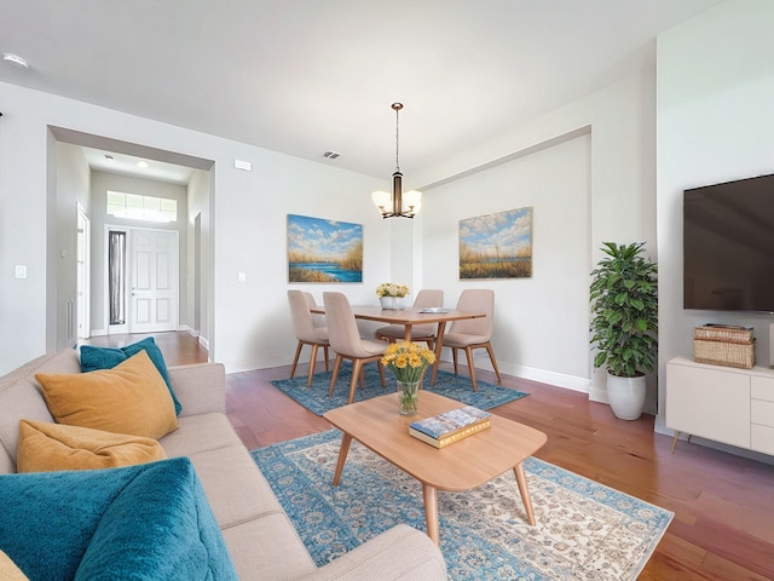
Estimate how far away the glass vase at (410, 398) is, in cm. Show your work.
Opposite edges: (409, 381), (409, 415)
Actual size ≈ 16.4 cm
Size in the image = 415 - 381 = 34 px
Focal length ≈ 340 px
Distance from the camera = focal length × actual size / size in the image = 340 × 16.4 / 34 = 164.0 cm
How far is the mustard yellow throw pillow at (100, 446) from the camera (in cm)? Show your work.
Opposite edges: (16, 451), (165, 451)
Actual size ≈ 32.6 cm
Size in the image = 165 - 16 = 149 px
Distance from the camera = focal length × actual size / size in the image = 340 × 32.6 / 149 = 74.4 cm
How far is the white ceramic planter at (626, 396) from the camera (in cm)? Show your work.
Opposite edges: (626, 377), (626, 420)
Actual size ≈ 32.6 cm
Size in the image = 420 - 377 = 43 px
Distance from the camera = focal length × actual size / size in the image = 340 × 32.6 / 43 = 257.8 cm
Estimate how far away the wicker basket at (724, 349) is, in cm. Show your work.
Opposite edges: (693, 343), (755, 348)
Actual size ≈ 35.8 cm
Size in the image = √((755 - 693)² + (348 - 343)²) = 62 px
Distance from the camera = focal length × actual size / size in the image = 340 × 35.8 / 62 = 196.3 cm
